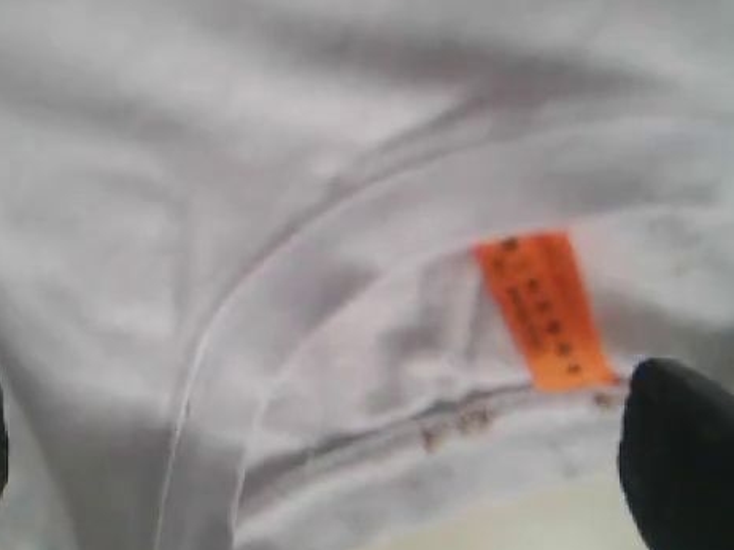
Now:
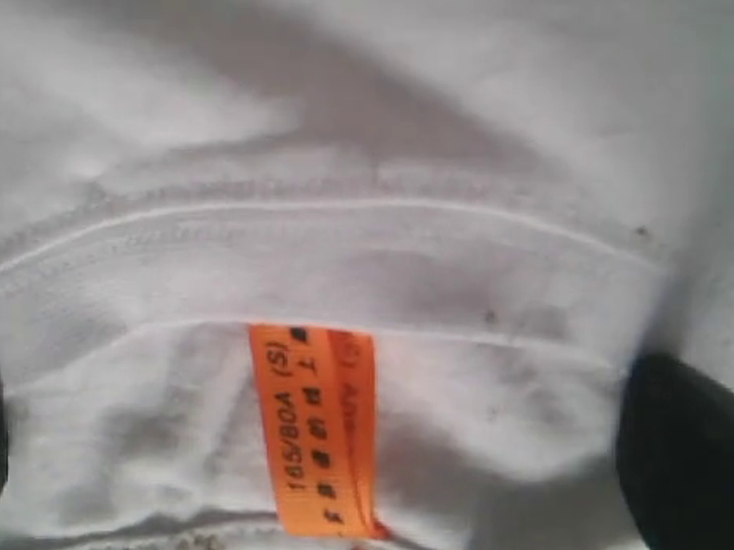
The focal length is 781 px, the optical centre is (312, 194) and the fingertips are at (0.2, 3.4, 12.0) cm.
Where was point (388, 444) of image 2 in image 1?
[602, 311]
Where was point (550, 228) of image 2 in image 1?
[679, 126]
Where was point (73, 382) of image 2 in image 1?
[354, 316]
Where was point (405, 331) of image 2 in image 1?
[590, 221]
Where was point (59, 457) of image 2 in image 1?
[355, 371]
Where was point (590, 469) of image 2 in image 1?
out of view
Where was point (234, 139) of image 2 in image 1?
[426, 121]
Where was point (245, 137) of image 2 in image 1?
[433, 118]
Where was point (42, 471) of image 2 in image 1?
[345, 383]
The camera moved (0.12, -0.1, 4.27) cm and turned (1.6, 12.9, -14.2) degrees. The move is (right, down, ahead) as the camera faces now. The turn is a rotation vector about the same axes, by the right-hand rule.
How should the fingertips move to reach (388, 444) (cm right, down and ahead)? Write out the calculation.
Same point in image 1: (602, 311)
Lens distortion: small
With the camera's turn undone = (602, 311) rotated by (-1.6, -12.9, 14.2) degrees = (379, 370)
Disparity in y = 370 − 444 = -74 px
Pixels from centre = 370 − 194 = 176 px
Depth = (focal length × move down − pixels from centre × move ahead) ÷ disparity = (781 × (-0.1) − 176 × 4.27) ÷ (-74) = (-78.1 − 751.52) ÷ (-74) = -829.62 ÷ (-74) = 11.2 cm
Right of the camera = (x − centre x) × depth ÷ focal length = (388 − 312) × 11.2 ÷ 781 = 1.1 cm
Down from the camera = (y − centre y) × depth ÷ focal length = (444 − 194) × 11.2 ÷ 781 = 3.6 cm
From the fingertips = (right, down, depth) − fingertips = (1.1, 3.6, 11.2) − (0.2, 3.4, 12.0) = (0.9, 0.2, -0.8) cm
Between the fingers? yes
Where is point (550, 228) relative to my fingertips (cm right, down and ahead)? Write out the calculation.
Same point in image 1: (679, 126)
Lens distortion: small
With the camera's turn undone = (679, 126) rotated by (-1.6, -12.9, 14.2) degrees = (486, 216)
Disparity in x = 486 − 550 = -64 px
Pixels from centre = 486 − 312 = 174 px
Depth = (focal length × move right − pixels from centre × move ahead) ÷ disparity = (781 × 0.12 − 174 × 4.27) ÷ (-64) = (93.72 − 742.98) ÷ (-64) = -649.26 ÷ (-64) = 10.1 cm
Right of the camera = (x − centre x) × depth ÷ focal length = (550 − 312) × 10.1 ÷ 781 = 3.1 cm
Down from the camera = (y − centre y) × depth ÷ focal length = (228 − 194) × 10.1 ÷ 781 = 0.4 cm
From the fingertips = (right, down, depth) − fingertips = (3.1, 0.4, 10.1) − (0.2, 3.4, 12.0) = (2.9, -3.0, -1.9) cm
Between the fingers? no
